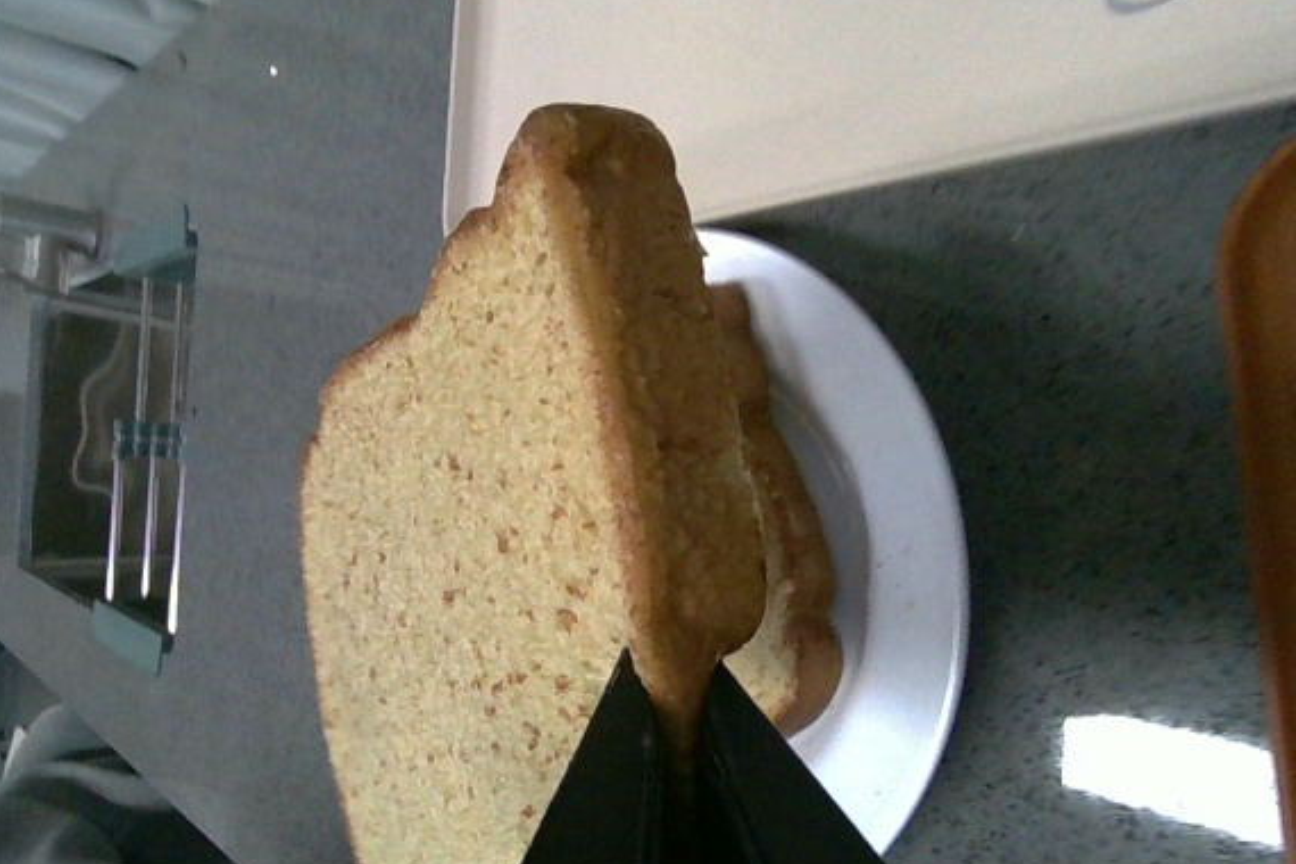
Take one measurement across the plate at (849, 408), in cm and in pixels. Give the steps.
Real size ~ 14.3 cm
Opposite edges: (810, 266), (909, 814)
Size in pixels = sqrt((909 - 810)**2 + (814 - 266)**2) = 557 px
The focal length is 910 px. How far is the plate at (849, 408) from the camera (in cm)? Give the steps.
Distance = focal length * real size / size in pixels = 910 * 14.3 / 557 = 23.4 cm
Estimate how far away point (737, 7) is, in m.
0.31
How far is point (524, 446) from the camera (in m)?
0.11
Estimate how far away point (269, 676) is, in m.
0.58
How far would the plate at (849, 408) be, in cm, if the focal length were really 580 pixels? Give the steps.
Distance = focal length * real size / size in pixels = 580 * 14.3 / 557 = 14.9 cm
